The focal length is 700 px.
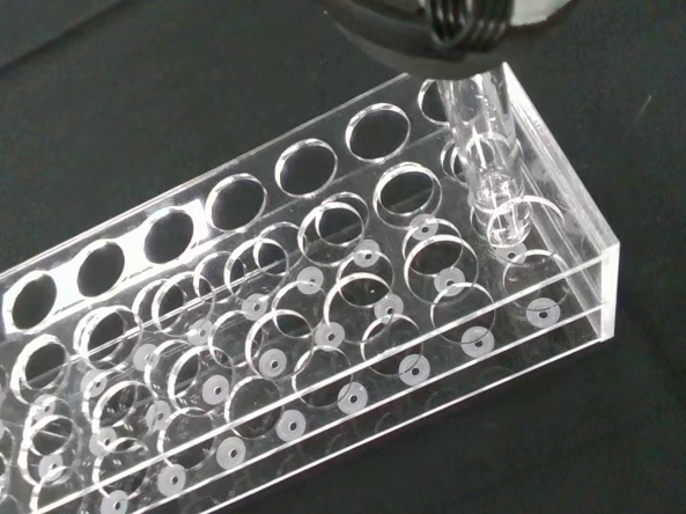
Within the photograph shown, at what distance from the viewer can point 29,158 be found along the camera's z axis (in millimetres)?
355

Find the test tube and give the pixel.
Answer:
[488, 147]

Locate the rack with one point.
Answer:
[266, 321]

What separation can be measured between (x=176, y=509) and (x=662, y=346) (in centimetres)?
17.5

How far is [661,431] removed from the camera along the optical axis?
8.53 inches

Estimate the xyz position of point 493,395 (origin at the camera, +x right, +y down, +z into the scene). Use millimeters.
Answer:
(50, 46, 236)

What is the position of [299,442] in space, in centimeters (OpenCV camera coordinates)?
(-1.5, 6.5, 24.9)

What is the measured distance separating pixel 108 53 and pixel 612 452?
0.30 meters

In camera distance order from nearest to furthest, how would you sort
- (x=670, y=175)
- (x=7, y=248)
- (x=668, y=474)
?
(x=668, y=474) → (x=670, y=175) → (x=7, y=248)

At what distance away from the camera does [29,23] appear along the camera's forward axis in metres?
0.40

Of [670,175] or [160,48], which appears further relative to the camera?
[160,48]

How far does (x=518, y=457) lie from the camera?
22.6cm

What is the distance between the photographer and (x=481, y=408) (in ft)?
0.77

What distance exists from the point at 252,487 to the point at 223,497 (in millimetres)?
11

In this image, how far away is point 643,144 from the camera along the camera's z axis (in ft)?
0.84

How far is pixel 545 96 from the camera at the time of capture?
27.5cm

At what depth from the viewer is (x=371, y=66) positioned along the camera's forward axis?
1.013ft

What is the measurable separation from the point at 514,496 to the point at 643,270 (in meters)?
0.09

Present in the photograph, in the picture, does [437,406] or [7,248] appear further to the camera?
[7,248]
